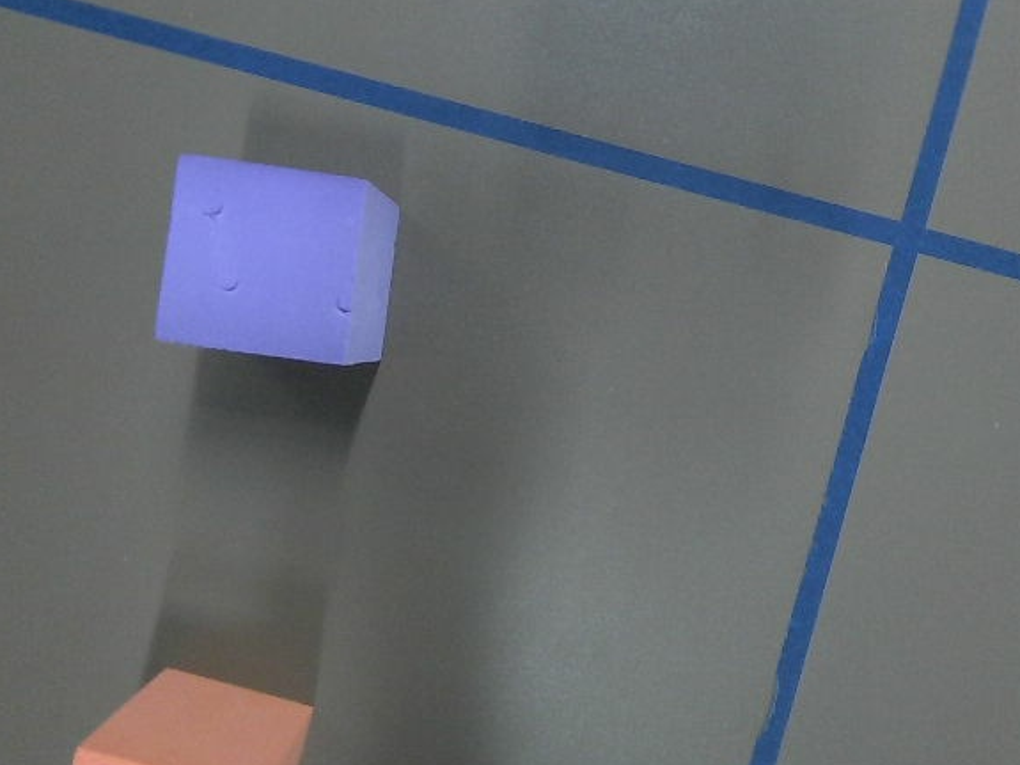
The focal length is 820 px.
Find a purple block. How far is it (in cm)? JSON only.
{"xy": [279, 251], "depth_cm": 26.2}
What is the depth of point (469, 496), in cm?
32.4
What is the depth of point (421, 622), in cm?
32.5
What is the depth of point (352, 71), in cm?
32.0
